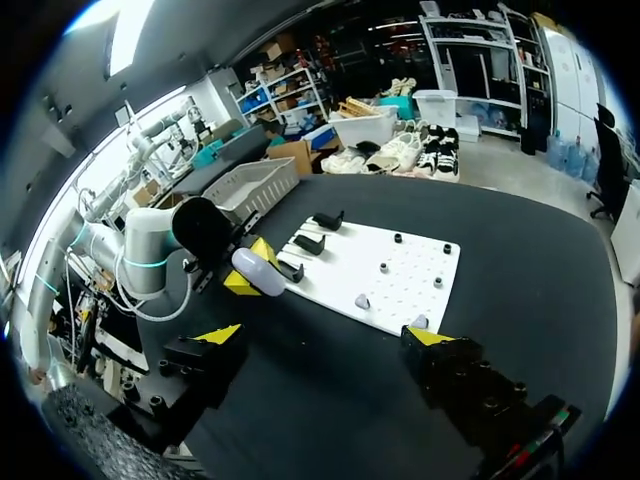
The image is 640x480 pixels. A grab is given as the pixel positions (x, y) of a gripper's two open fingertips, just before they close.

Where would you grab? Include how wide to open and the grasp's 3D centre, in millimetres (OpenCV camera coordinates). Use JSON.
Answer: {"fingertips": [[293, 247], [333, 252]], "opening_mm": 81, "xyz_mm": [-21, -3, 361]}

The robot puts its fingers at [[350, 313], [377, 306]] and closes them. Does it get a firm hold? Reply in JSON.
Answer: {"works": true}

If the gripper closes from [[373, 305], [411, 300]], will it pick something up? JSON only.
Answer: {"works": false, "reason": "finger_hits_object"}

